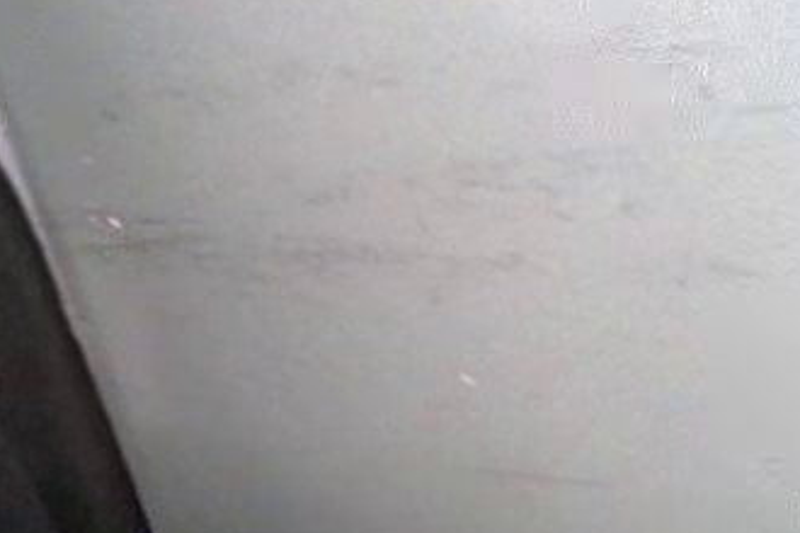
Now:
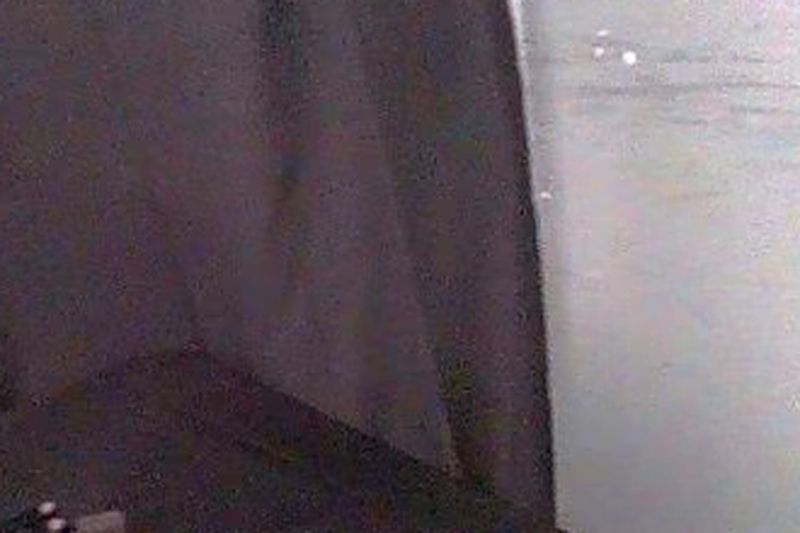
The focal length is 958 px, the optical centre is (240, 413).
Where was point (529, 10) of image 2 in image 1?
[31, 189]
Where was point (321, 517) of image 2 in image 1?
out of view
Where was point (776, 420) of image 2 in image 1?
[290, 475]
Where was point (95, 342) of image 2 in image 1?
out of view
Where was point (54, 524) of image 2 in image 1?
out of view
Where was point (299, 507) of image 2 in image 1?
out of view
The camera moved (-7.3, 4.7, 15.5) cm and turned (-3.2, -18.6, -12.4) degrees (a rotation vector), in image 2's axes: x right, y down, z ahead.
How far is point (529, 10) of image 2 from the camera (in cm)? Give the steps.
Match in image 1: (31, 189)
Lens distortion: small
Without the rotation = (31, 189) rotated by (3.2, 18.6, 12.4) degrees = (402, 128)
Disparity in x = 402 - 529 = -127 px
Pixels from centre = 402 - 240 = 162 px
Depth = (focal length × move right - pixels from centre × move ahead) / disparity = (958 × (-7.3) - 162 × 15.5) / (-127) = (-6993.4 - 2511) / (-127) = -9504.4 / (-127) = 74.8 cm
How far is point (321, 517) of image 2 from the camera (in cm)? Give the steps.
Match in image 1: out of view, so can't triangulate
Depth ≈ 58.1 cm
